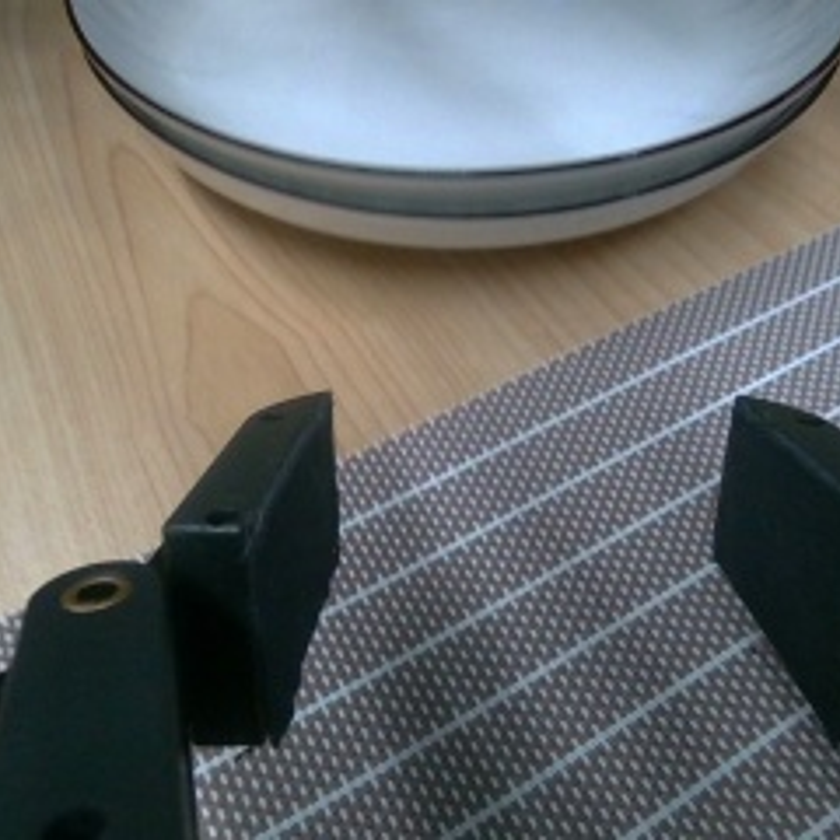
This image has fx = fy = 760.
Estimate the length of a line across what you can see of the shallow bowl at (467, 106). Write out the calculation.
Real size ≈ 12.3 cm
Edge pixels: (141, 124), (789, 124)
Size in pixels = 789 - 141 = 648 px
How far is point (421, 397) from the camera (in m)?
0.150
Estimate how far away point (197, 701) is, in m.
0.073
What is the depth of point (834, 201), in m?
0.183
